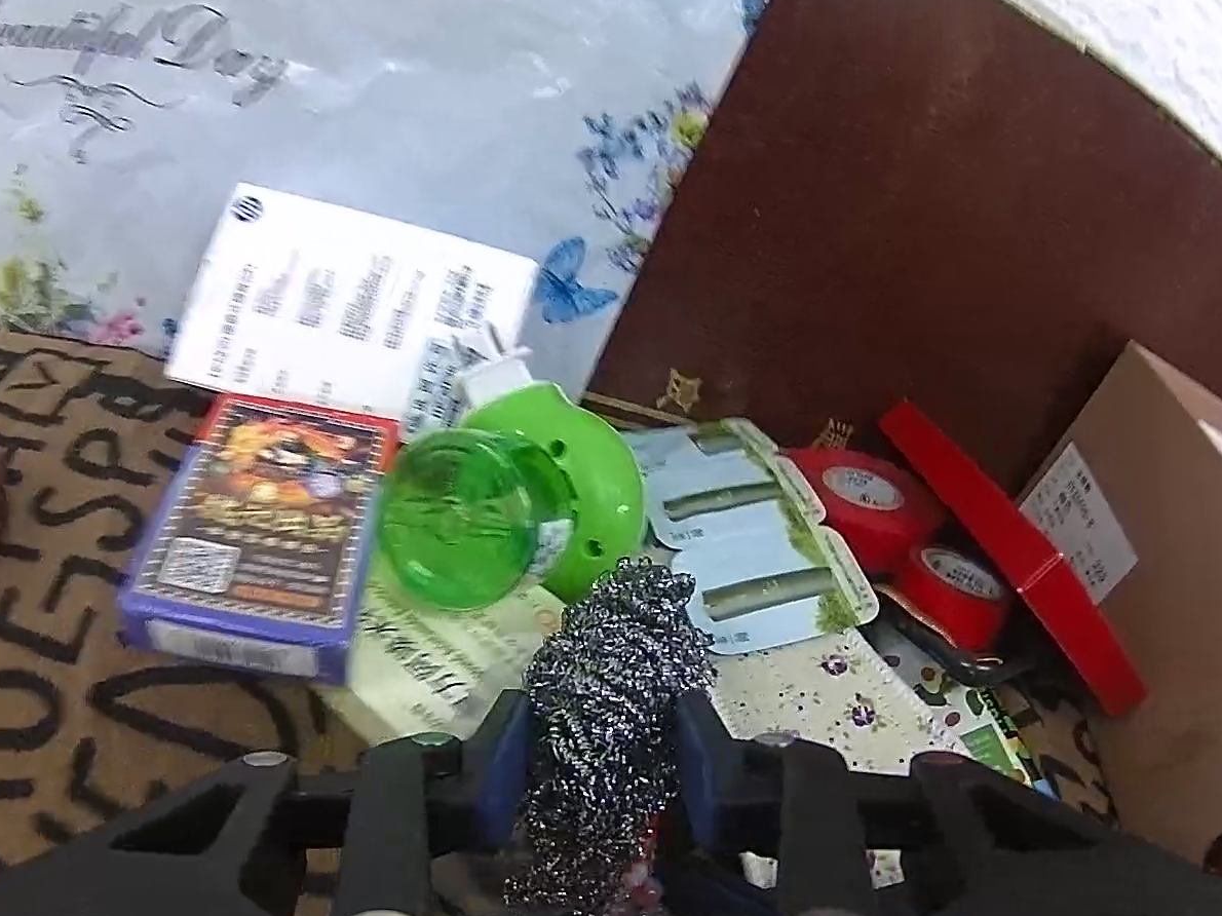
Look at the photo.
If you scanned the image starting at its right edge, which would you reach last, the red box lid located at (1016, 546) or the steel-wool scrubber located at (615, 670)?
Answer: the steel-wool scrubber
To slide the floral bag located at (256, 53) toward the centre of the photo, which side of it should you push on, right or left?
Answer: left
Is the red box lid located at (1016, 546)'s pixel column index in the image higher than the steel-wool scrubber located at (615, 670)'s?
Answer: yes
Turn the image a quarter turn anticlockwise: which of the steel-wool scrubber located at (615, 670) or the green round dispenser located at (512, 505) is then nearer the right-hand edge?
Answer: the steel-wool scrubber
Under the rule 'ignore the steel-wool scrubber located at (615, 670) unless it is the nearer of it and the red box lid located at (1016, 546) to the lens', is the steel-wool scrubber located at (615, 670) ignored?
Answer: no
